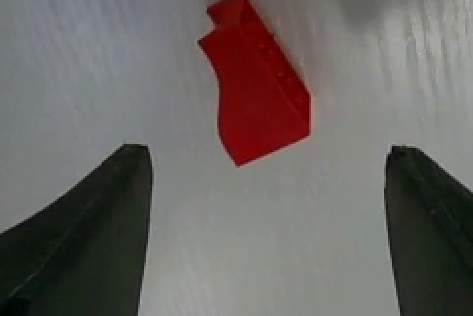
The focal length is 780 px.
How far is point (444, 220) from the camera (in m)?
0.102
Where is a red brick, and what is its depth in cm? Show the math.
Position in the image: (261, 81)
Opposite edges: (214, 4), (279, 150)
Span in pixels = sqrt((279 - 214)^2 + (150 - 4)^2) = 160 px
Physical span ≈ 3.5 cm
Distance = focal length * physical span / span in pixels = 780 * 3.5 / 160 = 17.1 cm
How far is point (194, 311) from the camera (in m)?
0.219
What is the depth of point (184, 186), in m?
0.197
